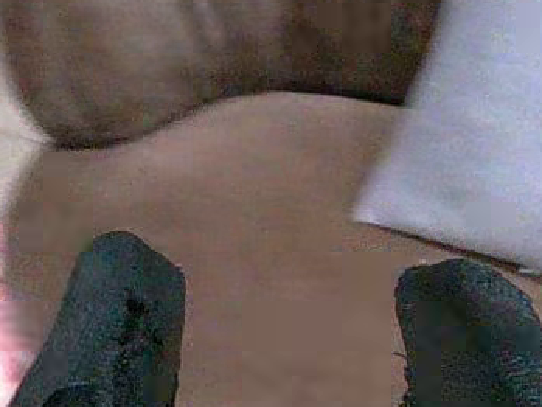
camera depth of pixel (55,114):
28in.
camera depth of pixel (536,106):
21in.
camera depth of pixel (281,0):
30in.
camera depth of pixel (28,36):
26in.
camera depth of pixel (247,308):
22in.
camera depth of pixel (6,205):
28in.
